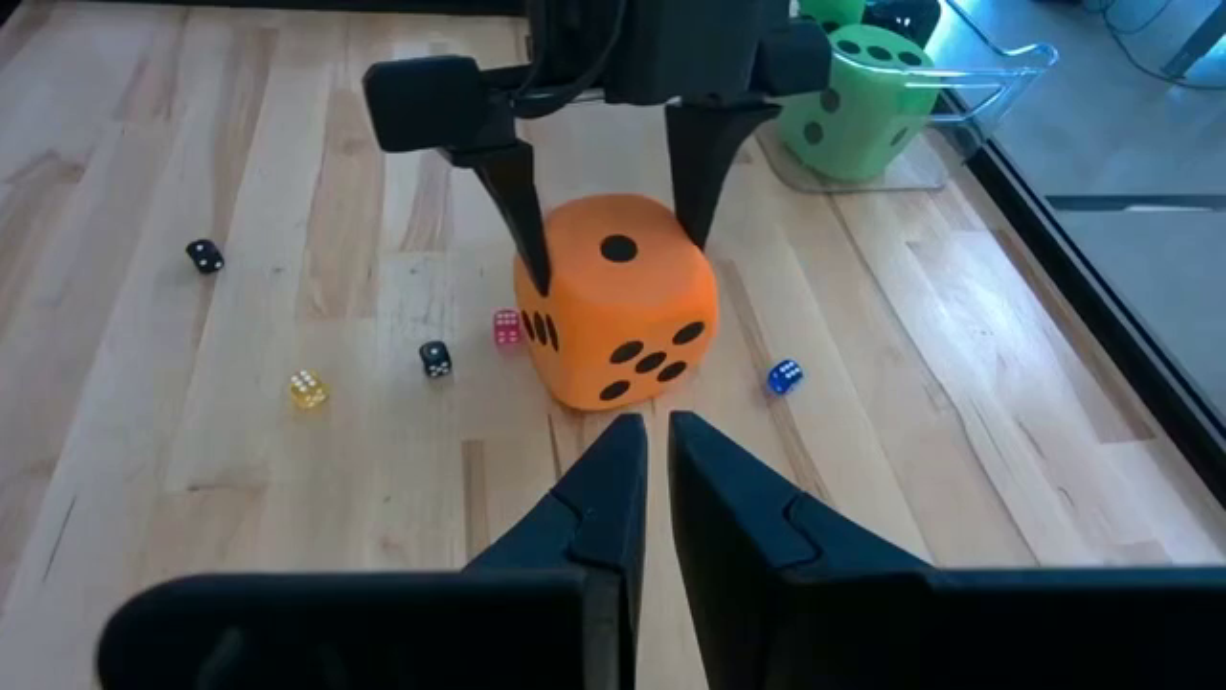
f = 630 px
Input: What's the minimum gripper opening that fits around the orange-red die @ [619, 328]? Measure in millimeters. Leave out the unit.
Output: 90
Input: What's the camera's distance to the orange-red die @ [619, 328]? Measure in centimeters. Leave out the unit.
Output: 26.8
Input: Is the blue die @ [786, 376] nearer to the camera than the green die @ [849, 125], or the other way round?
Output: blue die
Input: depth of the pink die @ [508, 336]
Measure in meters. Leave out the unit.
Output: 0.345
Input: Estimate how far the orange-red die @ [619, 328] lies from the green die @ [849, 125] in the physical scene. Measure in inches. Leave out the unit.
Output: 10.0
